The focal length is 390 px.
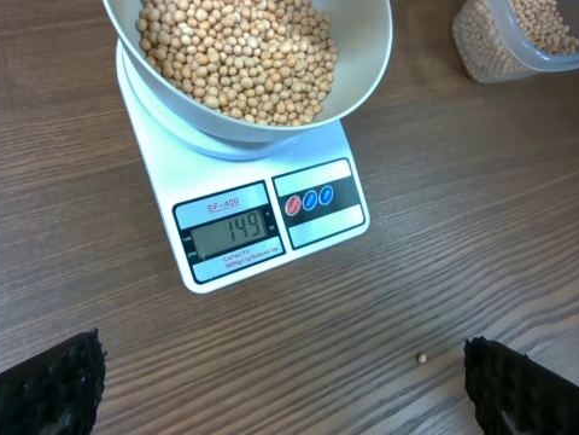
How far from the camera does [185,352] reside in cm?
26.2

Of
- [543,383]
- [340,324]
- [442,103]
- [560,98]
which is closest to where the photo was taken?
[543,383]

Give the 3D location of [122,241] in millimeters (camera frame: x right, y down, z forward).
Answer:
(-111, 16, 261)

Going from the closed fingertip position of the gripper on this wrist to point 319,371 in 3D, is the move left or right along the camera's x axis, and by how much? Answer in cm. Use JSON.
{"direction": "right", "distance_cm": 2.2}

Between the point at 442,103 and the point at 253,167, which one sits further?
the point at 442,103

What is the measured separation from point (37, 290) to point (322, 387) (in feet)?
0.665

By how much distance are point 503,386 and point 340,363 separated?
0.228m

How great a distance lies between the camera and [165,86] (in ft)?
0.611

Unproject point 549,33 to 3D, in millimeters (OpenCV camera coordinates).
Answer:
(277, -196, 409)

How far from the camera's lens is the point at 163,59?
0.782ft

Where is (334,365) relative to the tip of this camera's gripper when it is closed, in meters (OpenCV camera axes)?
(0.034, 0.078, 0.201)

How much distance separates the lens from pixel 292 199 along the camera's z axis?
289mm

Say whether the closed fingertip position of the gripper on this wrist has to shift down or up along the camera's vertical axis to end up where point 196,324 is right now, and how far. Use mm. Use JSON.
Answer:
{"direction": "down", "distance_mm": 39}

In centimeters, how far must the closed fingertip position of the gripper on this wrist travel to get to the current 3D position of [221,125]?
14.0

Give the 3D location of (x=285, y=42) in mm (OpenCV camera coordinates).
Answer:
(-3, -116, 260)

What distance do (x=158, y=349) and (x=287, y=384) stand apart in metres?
0.094

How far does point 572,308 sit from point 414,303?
0.197 meters

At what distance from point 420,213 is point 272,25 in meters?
0.199

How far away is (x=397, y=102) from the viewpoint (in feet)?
1.191

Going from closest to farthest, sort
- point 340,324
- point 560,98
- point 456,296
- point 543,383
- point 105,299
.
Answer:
point 543,383
point 105,299
point 340,324
point 456,296
point 560,98

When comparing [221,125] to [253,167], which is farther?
[253,167]

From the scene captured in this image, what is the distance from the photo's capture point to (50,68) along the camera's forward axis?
0.265 m

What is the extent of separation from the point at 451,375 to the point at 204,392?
0.208m

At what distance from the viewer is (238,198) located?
272 mm

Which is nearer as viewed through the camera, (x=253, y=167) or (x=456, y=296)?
(x=253, y=167)

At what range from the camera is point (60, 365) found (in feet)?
0.259

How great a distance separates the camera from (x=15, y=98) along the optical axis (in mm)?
254
